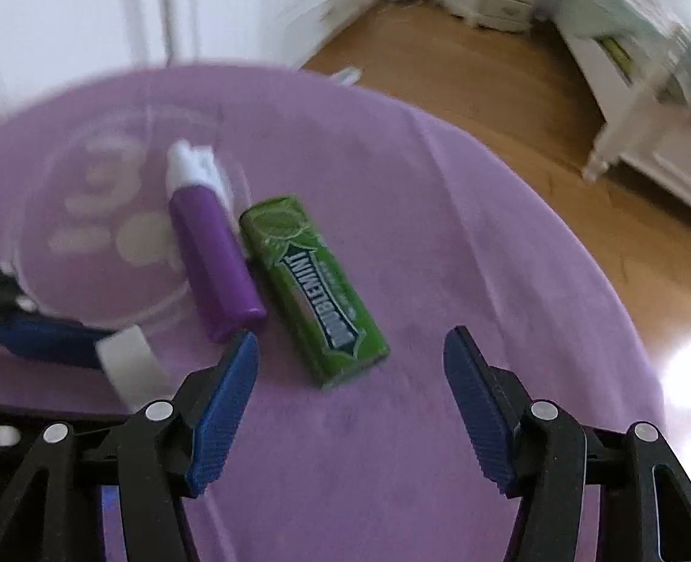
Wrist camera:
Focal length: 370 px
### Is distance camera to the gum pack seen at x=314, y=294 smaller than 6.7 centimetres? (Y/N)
N

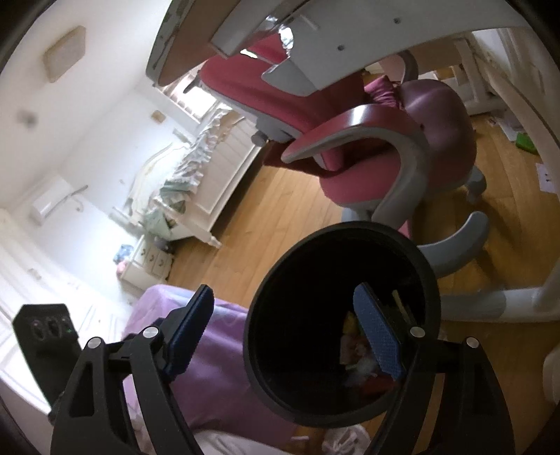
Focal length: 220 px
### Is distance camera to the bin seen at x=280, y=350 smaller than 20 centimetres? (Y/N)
N

